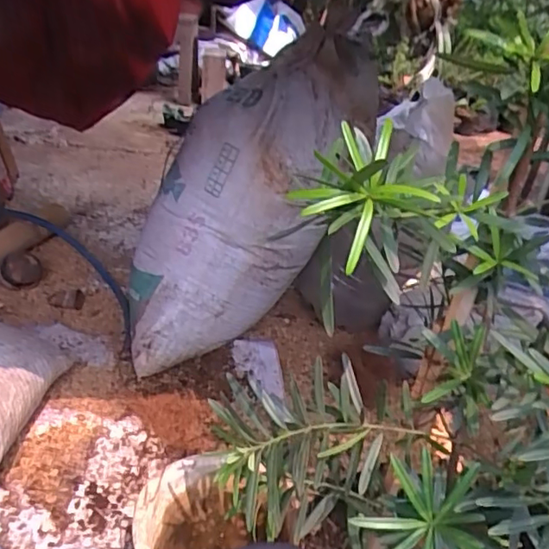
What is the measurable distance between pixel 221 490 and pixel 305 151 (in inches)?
22.90

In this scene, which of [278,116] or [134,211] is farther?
[134,211]

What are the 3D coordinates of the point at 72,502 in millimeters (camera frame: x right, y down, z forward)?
(-314, 356, 894)

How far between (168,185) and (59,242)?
1.455 feet

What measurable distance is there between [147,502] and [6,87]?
2.870ft

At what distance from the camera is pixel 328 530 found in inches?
26.21

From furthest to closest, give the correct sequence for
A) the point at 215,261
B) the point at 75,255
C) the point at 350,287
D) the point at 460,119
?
the point at 460,119, the point at 75,255, the point at 350,287, the point at 215,261

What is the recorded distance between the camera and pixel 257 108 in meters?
1.02

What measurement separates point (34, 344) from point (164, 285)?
0.27m

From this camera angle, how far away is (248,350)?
1222 millimetres

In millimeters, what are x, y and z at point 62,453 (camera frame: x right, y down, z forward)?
(-354, 299, 958)

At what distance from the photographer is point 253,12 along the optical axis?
2619 mm

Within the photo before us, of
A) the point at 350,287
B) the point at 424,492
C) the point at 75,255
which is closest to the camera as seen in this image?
the point at 424,492

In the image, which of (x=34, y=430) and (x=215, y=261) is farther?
(x=215, y=261)

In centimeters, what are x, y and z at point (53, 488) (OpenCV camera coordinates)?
(-35.0, 33.8, 90.7)

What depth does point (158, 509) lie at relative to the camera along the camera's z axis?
29.91 inches

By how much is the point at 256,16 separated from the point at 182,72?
450 mm

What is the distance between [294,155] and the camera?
102.3 centimetres

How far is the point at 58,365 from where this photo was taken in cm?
103.0

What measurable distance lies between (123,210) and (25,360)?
0.73m

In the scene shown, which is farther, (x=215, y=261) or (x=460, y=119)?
(x=460, y=119)

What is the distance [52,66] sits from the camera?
132.0 centimetres

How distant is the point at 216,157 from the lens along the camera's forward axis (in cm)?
103.9
